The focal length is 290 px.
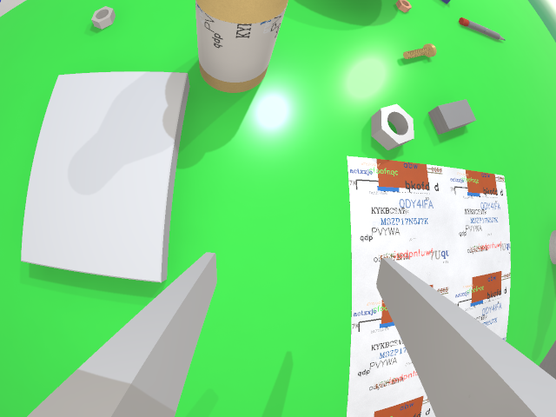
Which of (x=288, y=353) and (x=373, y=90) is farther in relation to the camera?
(x=373, y=90)

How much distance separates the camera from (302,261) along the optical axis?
7.73 inches

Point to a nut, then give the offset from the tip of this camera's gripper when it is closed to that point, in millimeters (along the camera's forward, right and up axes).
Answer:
(399, 123), offset (115, 95, 96)

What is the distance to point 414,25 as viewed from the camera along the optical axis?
25.9 centimetres

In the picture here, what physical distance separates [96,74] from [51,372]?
9.05 inches

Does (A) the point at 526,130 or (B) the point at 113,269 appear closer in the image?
(B) the point at 113,269

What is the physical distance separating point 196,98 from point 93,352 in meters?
0.203

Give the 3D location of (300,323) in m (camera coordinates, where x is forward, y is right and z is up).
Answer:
(0.190, 0.016, -0.081)

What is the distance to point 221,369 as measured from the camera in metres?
0.175

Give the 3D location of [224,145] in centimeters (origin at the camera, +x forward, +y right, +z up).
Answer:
(19.6, -3.8, 4.5)

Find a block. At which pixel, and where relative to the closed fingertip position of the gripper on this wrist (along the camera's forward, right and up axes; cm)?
(451, 115), offset (12.0, 15.6, 11.1)

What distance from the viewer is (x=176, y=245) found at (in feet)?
0.594

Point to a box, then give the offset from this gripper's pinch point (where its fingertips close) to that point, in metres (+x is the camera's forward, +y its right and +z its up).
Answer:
[106,175], offset (0.051, -0.117, 0.045)

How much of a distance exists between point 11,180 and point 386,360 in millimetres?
338

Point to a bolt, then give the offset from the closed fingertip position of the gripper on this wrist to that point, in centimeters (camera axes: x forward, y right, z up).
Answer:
(426, 50), offset (13.3, 14.7, 18.9)

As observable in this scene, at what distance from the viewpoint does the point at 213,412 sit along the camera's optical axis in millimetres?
168

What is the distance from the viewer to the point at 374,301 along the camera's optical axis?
203 mm

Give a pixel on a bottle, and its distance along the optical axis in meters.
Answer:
(236,41), 0.143 meters

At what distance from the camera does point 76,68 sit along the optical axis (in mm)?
180

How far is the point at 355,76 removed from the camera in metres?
0.227

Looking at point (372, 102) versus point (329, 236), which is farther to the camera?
point (372, 102)

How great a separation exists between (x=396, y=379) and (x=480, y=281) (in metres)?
0.128
